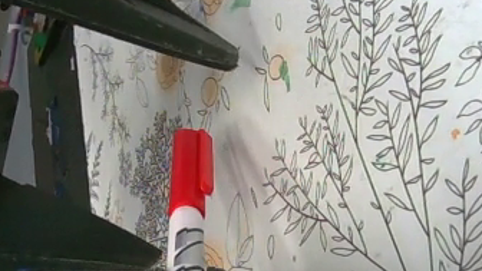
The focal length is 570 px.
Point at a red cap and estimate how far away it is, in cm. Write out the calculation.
Location: (194, 158)
Edge pixels: (172, 171), (212, 173)
Size in the image = √((212 - 172)² + (173 - 171)²) = 40 px
Actual size ≈ 1.2 cm
Distance = focal length × actual size / size in the image = 570 × 1.2 / 40 = 17.1 cm
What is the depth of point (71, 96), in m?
0.382
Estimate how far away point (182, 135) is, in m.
0.186
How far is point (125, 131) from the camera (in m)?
0.291
